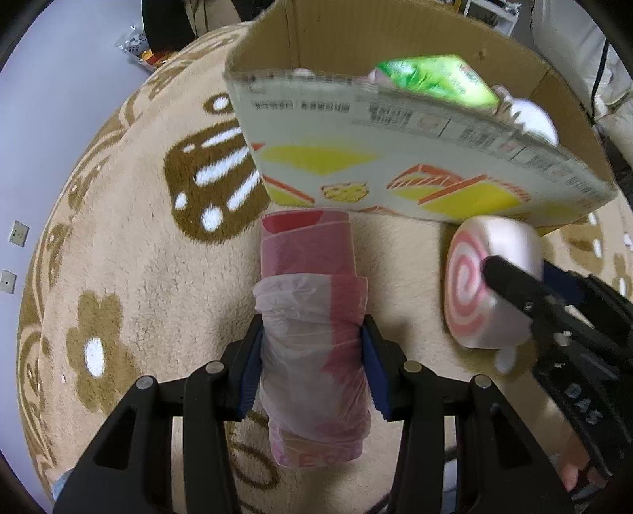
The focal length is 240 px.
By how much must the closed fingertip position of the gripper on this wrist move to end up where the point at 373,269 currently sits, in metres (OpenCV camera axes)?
(0.040, -0.028, 0.027)

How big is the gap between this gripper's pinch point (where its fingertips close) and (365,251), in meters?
0.061

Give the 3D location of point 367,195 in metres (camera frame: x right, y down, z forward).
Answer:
(0.032, -0.038, 0.140)

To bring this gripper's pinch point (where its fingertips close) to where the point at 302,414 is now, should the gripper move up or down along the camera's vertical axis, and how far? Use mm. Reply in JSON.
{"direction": "down", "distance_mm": 35}

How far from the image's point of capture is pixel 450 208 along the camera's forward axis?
5.48 inches

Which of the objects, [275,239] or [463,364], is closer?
[275,239]

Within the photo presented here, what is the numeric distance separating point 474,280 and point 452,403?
8.0 centimetres

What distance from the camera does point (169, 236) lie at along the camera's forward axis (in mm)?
167

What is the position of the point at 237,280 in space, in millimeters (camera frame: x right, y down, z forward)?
(-51, 14, 158)

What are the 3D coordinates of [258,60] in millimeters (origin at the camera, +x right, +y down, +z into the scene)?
(-26, -95, 87)

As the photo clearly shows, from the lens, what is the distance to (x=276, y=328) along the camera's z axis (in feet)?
0.332

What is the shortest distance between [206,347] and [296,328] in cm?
8.6

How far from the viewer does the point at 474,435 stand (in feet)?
0.143

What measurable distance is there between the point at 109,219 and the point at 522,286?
1.025ft

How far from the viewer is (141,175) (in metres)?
0.180

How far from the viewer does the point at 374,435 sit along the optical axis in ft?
0.424

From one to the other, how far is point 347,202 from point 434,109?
3.60 inches

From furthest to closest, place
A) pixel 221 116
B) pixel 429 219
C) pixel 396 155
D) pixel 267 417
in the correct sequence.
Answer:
1. pixel 221 116
2. pixel 429 219
3. pixel 267 417
4. pixel 396 155

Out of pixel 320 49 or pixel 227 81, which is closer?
pixel 227 81

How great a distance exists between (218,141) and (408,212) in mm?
163

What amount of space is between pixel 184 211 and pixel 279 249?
4.38 inches

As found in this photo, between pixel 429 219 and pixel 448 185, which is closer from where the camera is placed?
pixel 448 185

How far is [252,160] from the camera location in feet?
0.591

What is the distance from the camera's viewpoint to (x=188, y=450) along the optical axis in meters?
0.040

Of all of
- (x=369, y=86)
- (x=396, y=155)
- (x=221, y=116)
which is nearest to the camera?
(x=369, y=86)

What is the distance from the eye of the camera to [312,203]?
6.34 inches

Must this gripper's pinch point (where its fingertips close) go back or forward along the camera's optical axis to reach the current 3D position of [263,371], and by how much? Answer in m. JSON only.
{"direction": "back", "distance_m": 0.033}
